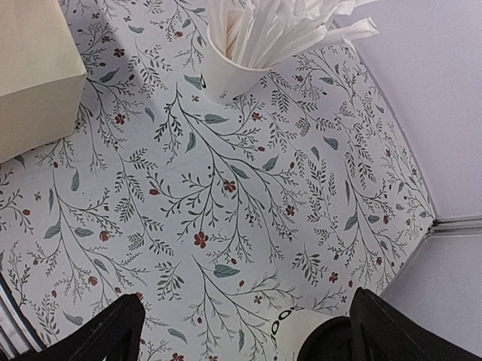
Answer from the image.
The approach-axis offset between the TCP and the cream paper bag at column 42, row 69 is 129 millimeters.
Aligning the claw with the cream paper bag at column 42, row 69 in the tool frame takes 178 millimeters to the left and 104 millimeters up.
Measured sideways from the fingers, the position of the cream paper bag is 178 millimeters to the left.
